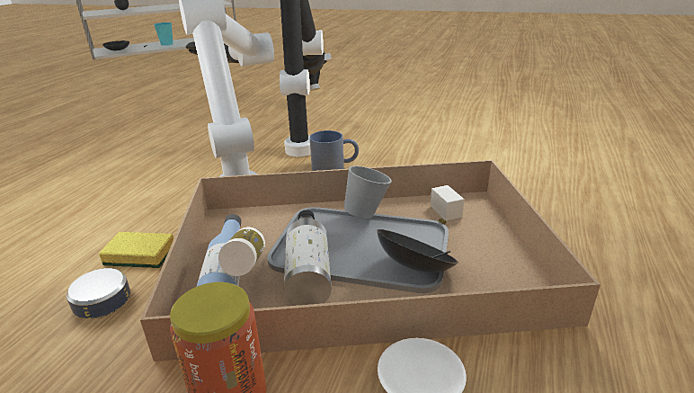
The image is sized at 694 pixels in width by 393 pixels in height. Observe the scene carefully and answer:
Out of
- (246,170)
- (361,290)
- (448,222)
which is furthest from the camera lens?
(246,170)

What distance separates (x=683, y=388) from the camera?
0.566m

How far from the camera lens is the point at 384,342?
2.102ft

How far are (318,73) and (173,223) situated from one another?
0.713 m

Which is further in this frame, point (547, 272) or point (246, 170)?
point (246, 170)

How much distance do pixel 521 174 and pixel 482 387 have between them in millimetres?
624

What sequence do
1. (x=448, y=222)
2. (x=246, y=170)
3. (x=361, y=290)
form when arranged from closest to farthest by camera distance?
(x=361, y=290) < (x=448, y=222) < (x=246, y=170)

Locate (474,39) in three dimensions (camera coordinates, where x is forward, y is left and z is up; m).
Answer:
(2.439, -0.659, 0.816)

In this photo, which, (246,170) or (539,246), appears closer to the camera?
(539,246)

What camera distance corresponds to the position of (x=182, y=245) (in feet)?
2.541

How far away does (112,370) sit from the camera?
23.99 inches

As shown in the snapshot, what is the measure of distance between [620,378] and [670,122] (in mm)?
1039

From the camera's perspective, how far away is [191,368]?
1.593ft

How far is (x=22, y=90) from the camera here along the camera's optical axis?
1.818 metres

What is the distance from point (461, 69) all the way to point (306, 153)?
1001 mm

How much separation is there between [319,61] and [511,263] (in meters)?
0.822

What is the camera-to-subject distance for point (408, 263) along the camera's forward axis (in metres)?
0.705

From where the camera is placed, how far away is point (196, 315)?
486 millimetres

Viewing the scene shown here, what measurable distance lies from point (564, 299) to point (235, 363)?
435mm

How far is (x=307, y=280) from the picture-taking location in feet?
2.198

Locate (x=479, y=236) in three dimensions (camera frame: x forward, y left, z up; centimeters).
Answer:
(85.4, -24.1, -7.4)

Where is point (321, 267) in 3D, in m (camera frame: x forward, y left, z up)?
(0.681, 0.038, -0.104)
